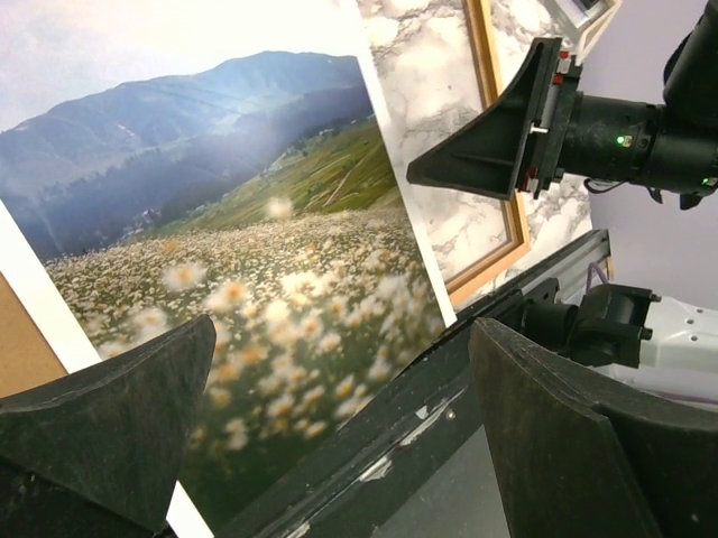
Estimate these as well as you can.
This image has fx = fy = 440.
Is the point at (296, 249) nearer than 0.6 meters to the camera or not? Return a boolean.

True

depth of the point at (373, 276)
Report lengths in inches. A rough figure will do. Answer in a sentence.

From where the picture was taken, the point at (373, 276) is about 15 inches away.

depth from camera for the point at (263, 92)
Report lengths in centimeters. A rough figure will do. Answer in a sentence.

The point at (263, 92) sits 30 centimeters from the camera.

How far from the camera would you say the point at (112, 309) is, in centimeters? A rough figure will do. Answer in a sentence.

The point at (112, 309) has a depth from the camera of 25 centimeters.

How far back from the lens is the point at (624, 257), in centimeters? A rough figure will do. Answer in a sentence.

From where the picture was taken, the point at (624, 257) is about 76 centimeters away.

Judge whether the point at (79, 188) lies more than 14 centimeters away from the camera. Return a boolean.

True

